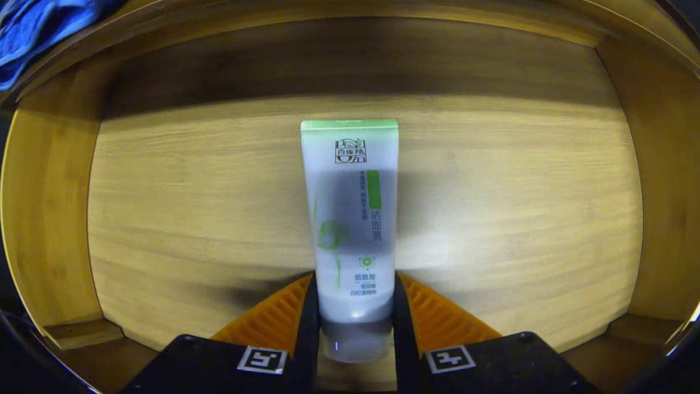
* **distance from camera to the tube located at (350, 228):** 0.12 m
* **the open drawer located at (506, 193) z distance from camera:** 0.15 m
* **depth at pixel (525, 168):** 0.15 m
* **shallower of pixel (383, 340) and pixel (540, 263):** Pixel (383, 340)
* **distance from the open drawer located at (506, 193) to the tube located at (350, 228):** 0.10 m
